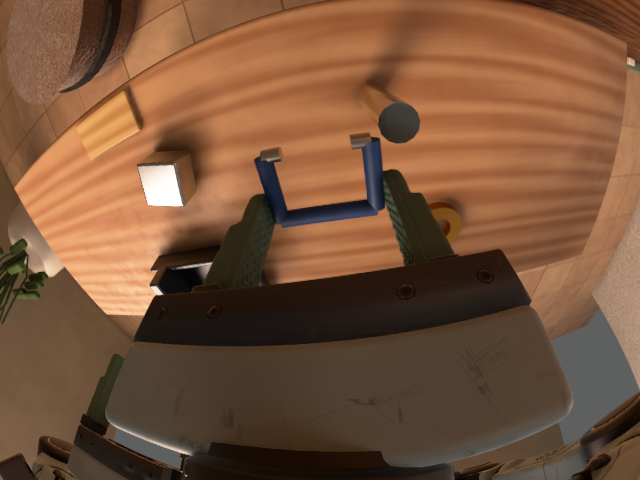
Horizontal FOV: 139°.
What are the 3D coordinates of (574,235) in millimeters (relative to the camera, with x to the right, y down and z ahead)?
(482, -9, 336)

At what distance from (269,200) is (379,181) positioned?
0.06m

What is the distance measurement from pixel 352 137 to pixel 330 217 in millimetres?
47

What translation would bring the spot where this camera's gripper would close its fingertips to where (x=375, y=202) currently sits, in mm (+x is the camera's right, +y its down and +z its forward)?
(27, 5, -9)

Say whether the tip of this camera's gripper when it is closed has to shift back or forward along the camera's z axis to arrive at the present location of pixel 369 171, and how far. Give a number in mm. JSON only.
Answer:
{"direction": "back", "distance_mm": 20}

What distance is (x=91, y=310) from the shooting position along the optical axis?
1.94 m

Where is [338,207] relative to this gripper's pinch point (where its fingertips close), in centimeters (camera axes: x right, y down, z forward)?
(0.7, 0.7, -0.4)

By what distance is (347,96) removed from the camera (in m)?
0.24

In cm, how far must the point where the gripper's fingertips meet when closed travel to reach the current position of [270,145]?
16.4

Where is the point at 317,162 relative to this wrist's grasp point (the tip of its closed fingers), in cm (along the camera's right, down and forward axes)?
(-0.6, -6.3, 14.2)

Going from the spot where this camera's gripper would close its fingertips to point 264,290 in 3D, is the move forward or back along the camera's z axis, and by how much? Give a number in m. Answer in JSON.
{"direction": "back", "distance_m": 0.081}

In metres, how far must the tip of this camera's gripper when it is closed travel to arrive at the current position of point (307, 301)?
0.10

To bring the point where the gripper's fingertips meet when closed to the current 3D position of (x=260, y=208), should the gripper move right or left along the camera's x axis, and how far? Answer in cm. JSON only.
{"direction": "left", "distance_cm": 3.5}

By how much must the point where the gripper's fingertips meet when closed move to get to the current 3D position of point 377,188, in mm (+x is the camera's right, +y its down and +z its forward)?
(27, -2, -15)

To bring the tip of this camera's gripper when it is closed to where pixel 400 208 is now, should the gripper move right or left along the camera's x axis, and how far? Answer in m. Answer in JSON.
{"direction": "right", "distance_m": 0.031}

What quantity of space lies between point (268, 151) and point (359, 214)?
0.197ft

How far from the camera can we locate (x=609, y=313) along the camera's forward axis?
55.48 inches

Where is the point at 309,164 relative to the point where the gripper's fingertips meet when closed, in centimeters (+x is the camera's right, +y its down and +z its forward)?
(-1.5, -6.1, 14.4)

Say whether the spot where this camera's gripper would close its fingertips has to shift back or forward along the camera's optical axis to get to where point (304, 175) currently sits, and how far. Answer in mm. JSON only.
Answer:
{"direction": "forward", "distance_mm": 153}

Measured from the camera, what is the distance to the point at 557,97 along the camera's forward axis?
204mm
